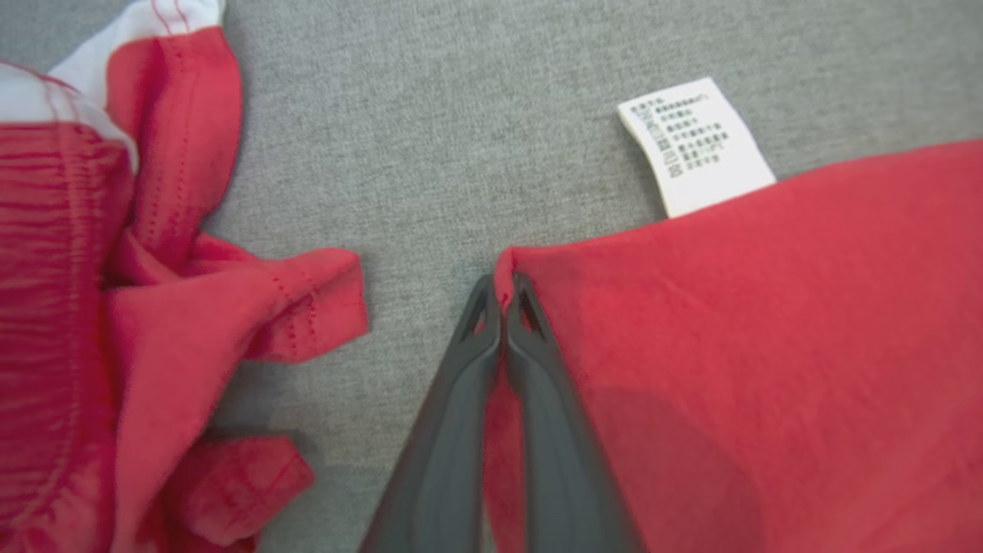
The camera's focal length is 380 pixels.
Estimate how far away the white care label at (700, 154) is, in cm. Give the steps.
Physical size: about 3.2 cm
Opposite edges: (668, 88), (723, 200)
Apparent size = sqrt((723 - 668)^2 + (200 - 88)^2) = 125 px
Distance = focal length * physical size / apparent size = 380 * 3.2 / 125 = 9.7 cm
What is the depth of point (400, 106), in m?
0.10
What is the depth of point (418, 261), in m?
0.10
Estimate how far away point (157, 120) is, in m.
0.10
